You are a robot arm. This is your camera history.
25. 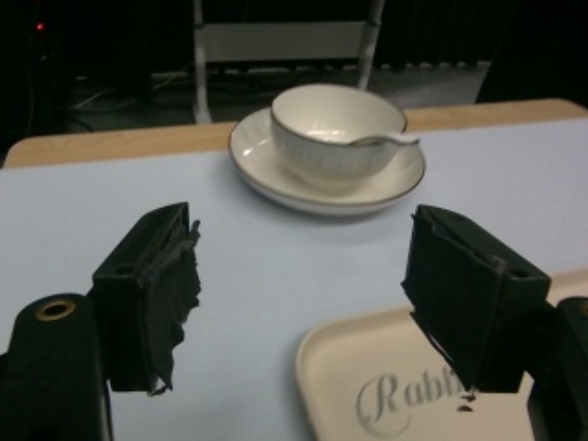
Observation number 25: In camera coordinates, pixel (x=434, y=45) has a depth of 243.3 cm.
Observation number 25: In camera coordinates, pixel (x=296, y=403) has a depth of 22.0 cm.
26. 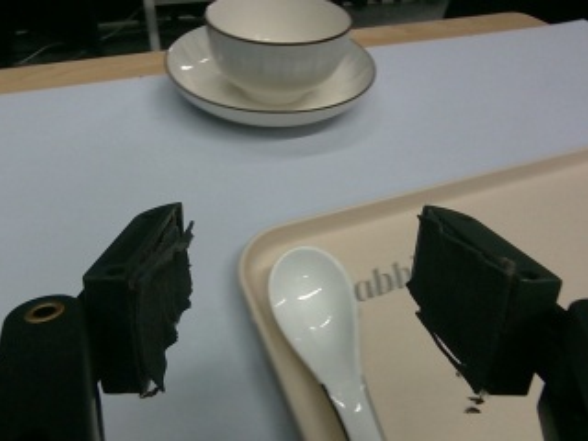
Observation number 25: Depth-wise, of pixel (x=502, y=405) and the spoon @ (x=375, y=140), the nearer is pixel (x=502, y=405).
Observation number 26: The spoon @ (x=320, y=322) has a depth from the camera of 19.3 cm.
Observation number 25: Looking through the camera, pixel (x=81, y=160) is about 40.6 cm away.
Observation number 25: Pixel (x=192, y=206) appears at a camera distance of 33.8 cm.
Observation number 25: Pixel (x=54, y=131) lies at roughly 136.9 cm from the camera.
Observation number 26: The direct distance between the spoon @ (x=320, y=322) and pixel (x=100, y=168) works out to 19.1 cm.
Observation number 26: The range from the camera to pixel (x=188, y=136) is 30.9 cm.
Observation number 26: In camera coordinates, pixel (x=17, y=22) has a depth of 161.6 cm.
